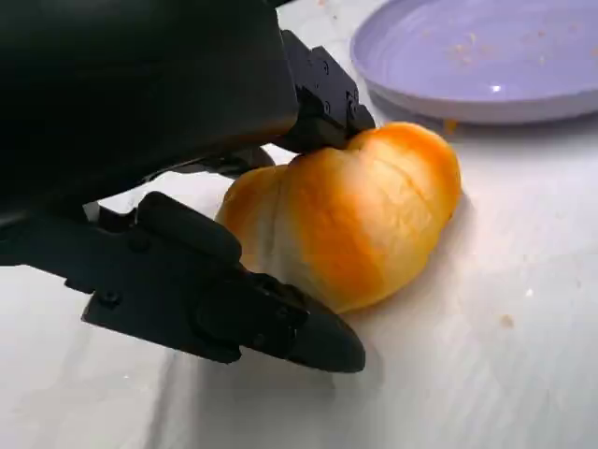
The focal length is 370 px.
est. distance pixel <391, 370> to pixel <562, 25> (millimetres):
245
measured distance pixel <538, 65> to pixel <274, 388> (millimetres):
227
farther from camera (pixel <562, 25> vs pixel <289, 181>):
pixel <562, 25>
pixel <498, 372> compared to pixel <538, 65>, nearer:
pixel <498, 372>
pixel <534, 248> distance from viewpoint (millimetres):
142
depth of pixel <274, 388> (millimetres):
140
